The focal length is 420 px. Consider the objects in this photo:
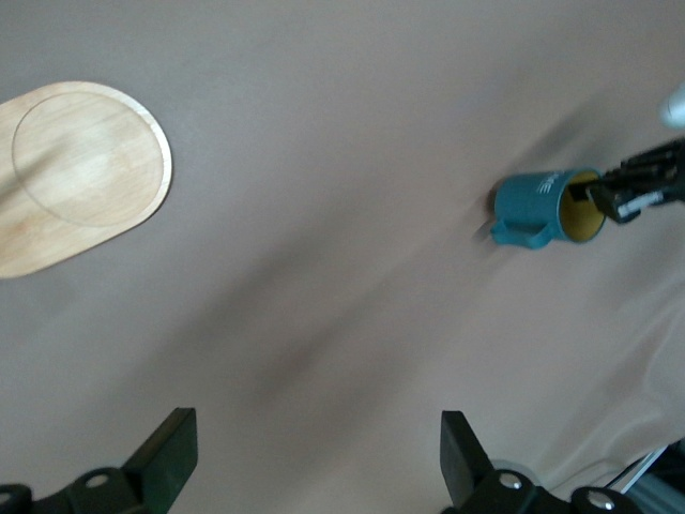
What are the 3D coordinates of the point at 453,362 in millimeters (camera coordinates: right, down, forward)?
(144, 135, 554)

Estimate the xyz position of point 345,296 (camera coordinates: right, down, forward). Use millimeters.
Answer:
(-1, 40, 488)

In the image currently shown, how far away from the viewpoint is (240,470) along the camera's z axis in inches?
18.95

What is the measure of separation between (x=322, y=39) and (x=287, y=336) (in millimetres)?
324

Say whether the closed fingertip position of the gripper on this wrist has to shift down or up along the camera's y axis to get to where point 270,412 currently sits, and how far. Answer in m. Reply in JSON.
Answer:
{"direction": "down", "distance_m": 0.114}

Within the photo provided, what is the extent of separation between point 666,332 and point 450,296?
1.429ft

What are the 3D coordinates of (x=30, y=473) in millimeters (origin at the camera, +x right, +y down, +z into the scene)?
(-313, 211, 410)

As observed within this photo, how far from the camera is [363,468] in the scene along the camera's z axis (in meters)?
0.54

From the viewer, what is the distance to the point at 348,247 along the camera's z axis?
48.0cm

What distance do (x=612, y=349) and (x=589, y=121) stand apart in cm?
35.5

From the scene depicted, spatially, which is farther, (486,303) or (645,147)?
(645,147)

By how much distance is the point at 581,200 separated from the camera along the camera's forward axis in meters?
0.47

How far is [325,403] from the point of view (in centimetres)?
50.3

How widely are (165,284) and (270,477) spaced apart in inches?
10.38

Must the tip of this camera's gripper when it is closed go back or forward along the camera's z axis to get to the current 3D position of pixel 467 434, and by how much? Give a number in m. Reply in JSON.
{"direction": "back", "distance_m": 0.034}

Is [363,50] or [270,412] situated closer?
[363,50]

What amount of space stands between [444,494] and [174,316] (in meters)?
0.45

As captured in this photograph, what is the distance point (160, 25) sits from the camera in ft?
1.26

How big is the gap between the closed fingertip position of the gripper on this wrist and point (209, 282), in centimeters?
30.5

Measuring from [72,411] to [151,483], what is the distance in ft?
1.24

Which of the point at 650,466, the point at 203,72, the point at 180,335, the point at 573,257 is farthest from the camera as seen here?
the point at 650,466

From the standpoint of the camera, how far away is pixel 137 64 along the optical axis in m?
0.38

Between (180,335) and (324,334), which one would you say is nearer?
(180,335)

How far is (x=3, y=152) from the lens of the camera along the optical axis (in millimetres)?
355

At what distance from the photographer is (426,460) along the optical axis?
568mm

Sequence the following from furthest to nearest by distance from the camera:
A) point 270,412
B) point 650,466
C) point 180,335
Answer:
1. point 650,466
2. point 270,412
3. point 180,335

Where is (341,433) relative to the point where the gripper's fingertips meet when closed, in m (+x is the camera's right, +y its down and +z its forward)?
(0.005, 0.152, 0.353)
